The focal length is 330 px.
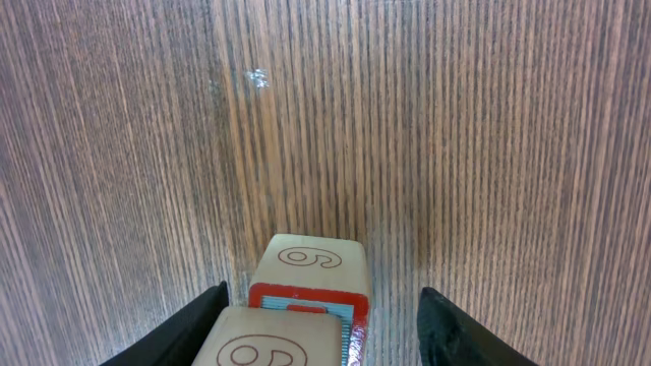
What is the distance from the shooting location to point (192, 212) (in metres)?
0.11

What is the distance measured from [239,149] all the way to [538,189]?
9.2 centimetres

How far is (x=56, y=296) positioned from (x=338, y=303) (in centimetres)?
10.8

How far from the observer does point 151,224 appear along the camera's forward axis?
0.355ft

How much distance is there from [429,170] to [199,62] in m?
0.07

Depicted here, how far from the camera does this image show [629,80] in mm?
90

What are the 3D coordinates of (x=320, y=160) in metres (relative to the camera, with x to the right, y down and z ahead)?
(0.000, -0.007, 0.100)

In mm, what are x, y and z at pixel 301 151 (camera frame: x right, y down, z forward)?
(-6, -9, 100)

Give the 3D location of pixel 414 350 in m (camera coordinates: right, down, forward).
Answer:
(0.033, 0.060, 0.116)

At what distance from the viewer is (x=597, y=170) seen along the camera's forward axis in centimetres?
9.7

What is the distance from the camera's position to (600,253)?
4.08 inches

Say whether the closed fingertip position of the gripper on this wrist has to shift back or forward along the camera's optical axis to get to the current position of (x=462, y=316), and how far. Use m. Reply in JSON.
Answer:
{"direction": "back", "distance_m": 0.022}

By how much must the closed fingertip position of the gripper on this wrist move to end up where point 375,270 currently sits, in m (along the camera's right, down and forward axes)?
(0.018, -0.005, 0.014)

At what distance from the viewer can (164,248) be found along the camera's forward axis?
0.362ft

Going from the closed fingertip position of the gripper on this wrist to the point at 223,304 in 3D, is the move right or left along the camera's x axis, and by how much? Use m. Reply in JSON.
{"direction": "left", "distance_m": 0.027}

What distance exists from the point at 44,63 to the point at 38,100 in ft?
0.04

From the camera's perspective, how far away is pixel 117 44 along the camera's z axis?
0.09 meters

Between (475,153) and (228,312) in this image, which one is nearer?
(228,312)

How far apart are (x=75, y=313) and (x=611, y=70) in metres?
0.19

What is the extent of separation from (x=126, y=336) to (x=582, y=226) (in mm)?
160

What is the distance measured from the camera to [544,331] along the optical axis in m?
0.11

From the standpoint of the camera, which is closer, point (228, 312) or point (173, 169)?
point (228, 312)

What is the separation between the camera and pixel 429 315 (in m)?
0.08

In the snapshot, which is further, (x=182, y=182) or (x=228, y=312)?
(x=182, y=182)

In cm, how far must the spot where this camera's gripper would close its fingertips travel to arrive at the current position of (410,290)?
3.3
